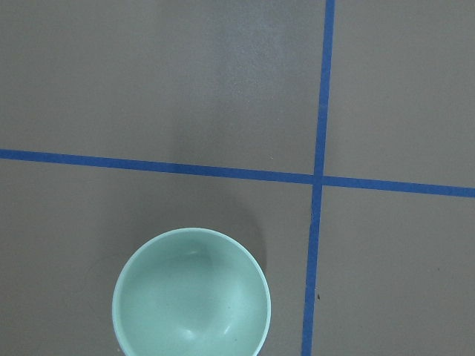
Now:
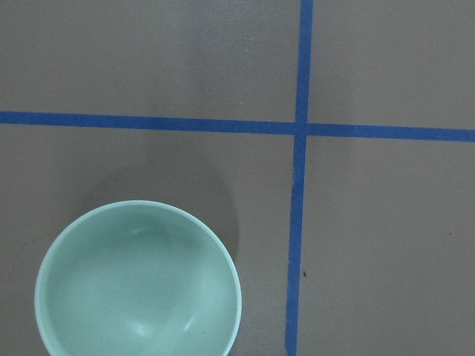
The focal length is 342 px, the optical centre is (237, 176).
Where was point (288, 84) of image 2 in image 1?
[309, 145]
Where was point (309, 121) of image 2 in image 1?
[324, 174]
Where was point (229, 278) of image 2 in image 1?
[261, 293]
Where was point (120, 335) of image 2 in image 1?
[169, 338]
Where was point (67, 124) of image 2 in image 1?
[138, 168]
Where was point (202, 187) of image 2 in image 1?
[239, 222]
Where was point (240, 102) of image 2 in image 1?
[271, 157]
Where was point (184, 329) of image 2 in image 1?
[220, 337]
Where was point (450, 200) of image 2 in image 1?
[438, 242]
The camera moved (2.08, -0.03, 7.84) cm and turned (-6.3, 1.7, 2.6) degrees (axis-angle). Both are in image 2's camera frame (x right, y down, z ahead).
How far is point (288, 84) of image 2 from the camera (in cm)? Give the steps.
Match in image 1: (309, 145)
Lens distortion: small
Without the rotation = (309, 145) rotated by (6.3, -1.7, -2.6) degrees = (297, 104)
Disparity in y = 104 - 84 = 20 px
Pixels from centre = 104 - 176 = -72 px
Depth = (focal length · move down - pixels from centre · move ahead) / disparity = (342 · (-0.03) - (-72) · 7.84) / 20 = (-10.26 - (-564.48)) / 20 = 554.22 / 20 = 27.7 cm
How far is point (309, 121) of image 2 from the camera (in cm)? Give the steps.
Match in image 1: (324, 174)
Lens distortion: small
Without the rotation = (324, 174) rotated by (6.3, -1.7, -2.6) degrees = (313, 133)
Disparity in y = 133 - 121 = 12 px
Pixels from centre = 133 - 176 = -43 px
Depth = (focal length · move down - pixels from centre · move ahead) / disparity = (342 · (-0.03) - (-43) · 7.84) / 12 = (-10.26 - (-337.12)) / 12 = 326.86 / 12 = 27.2 cm
